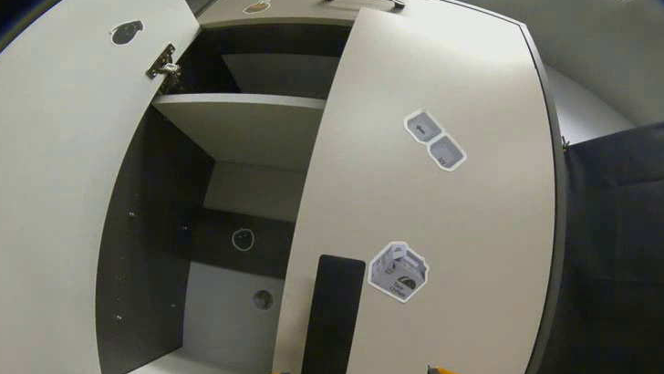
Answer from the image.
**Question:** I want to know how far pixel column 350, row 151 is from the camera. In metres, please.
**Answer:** 0.252 metres

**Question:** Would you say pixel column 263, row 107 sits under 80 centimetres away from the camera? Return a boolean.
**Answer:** true

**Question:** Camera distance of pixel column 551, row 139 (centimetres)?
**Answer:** 26.1 centimetres

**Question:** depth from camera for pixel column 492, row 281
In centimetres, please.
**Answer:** 21.1 centimetres

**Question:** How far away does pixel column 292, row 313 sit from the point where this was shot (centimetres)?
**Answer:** 20.8 centimetres

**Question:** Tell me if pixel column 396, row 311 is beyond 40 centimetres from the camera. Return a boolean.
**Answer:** false

